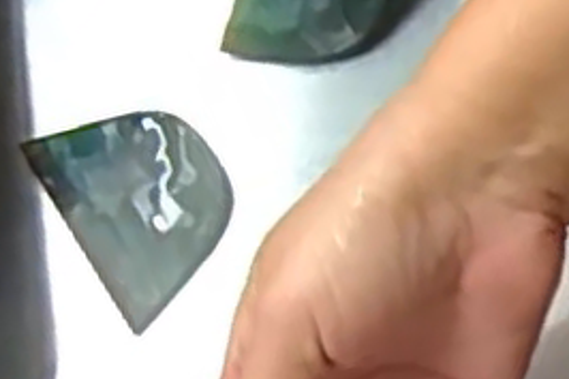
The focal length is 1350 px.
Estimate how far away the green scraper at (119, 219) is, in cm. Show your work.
Opposite edges: (33, 138), (151, 327)
Real size ≈ 8.4 cm
Size in pixels = √((151 - 33)² + (327 - 138)²) = 223 px
Depth = focal length · real size / size in pixels = 1350 · 8.4 / 223 = 50.9 cm
